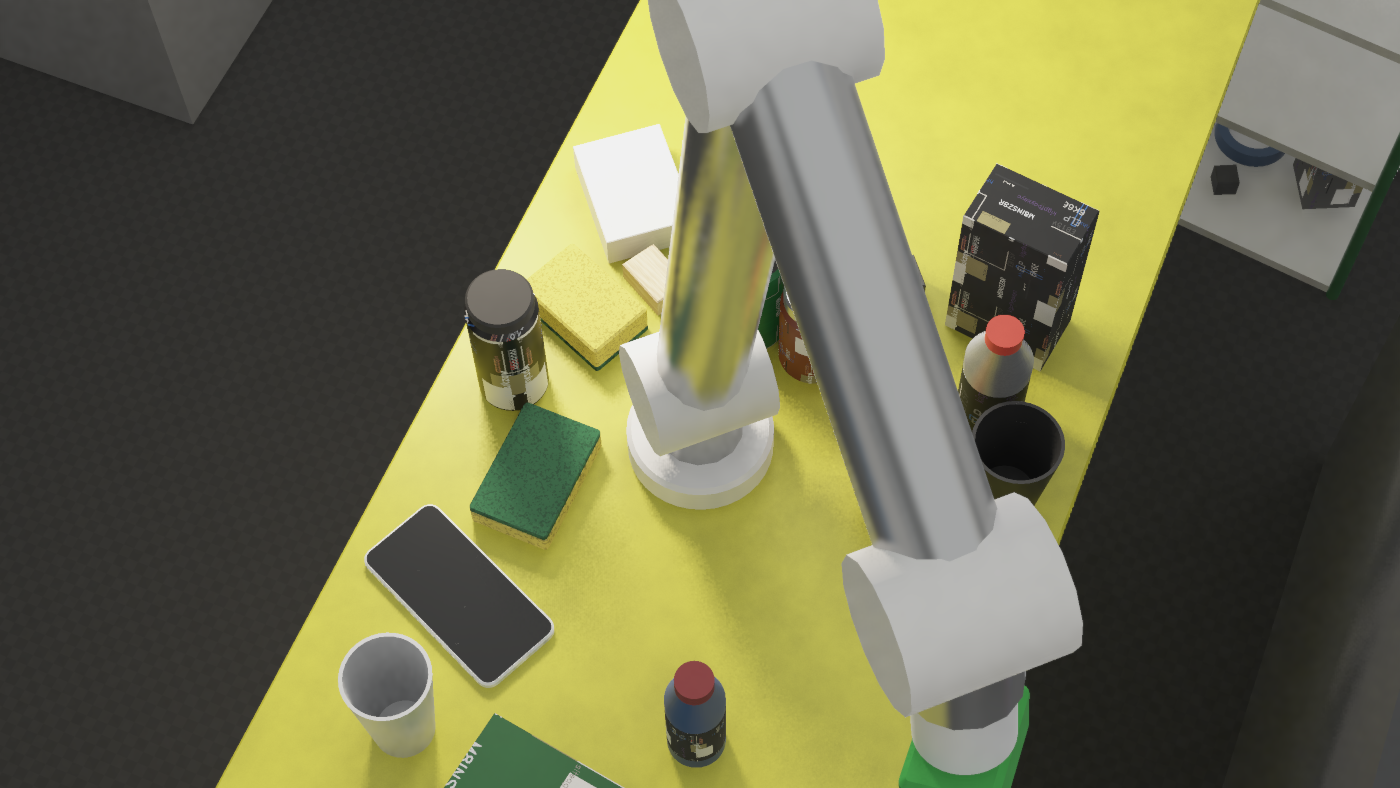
**Ranking the cup located at column 1019, row 448 and the spot at column 710, row 142 by distance from the camera, which comes out farther?**
The cup located at column 1019, row 448

**Estimate the distance from the camera to the bottle located at column 995, row 367.**
1.75 metres

**How far is the sponge located at column 536, row 475 from me, looking through this camera?**
1.81 metres

**What's the spatial distance between the bottle located at column 995, row 367 and the sponge located at column 536, row 475?**
0.38 metres

**What's the straight distance from the spot at column 683, row 686 over to the cup located at column 1019, row 448?**
0.38 metres

**Which has the larger distance to the camera, the spot at column 468, row 718 or the spot at column 209, row 4?**
The spot at column 209, row 4

**What's the camera depth reading for the spot at column 683, row 686?**
1.61 metres

**What's the depth to the spot at column 803, row 130?**
1.15 metres

